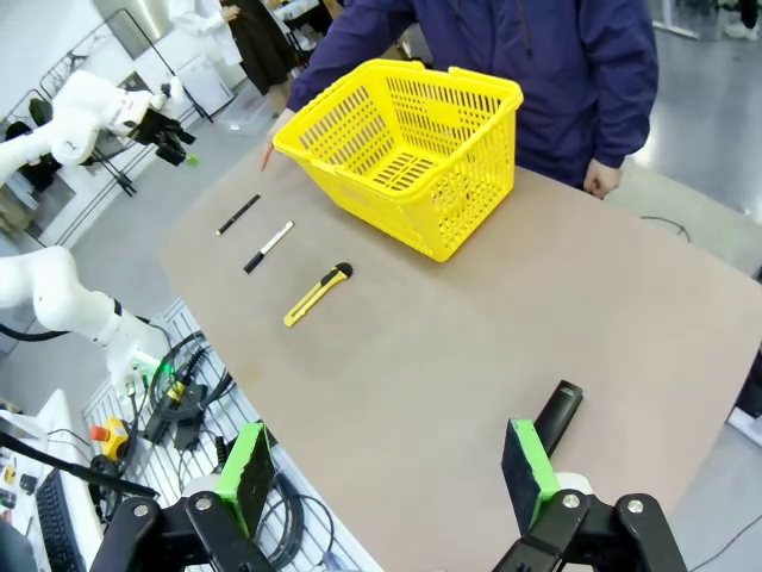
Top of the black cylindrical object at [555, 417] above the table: 4.4 centimeters
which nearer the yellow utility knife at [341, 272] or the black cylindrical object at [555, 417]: The black cylindrical object
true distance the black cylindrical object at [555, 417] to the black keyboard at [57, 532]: 111.8 centimeters
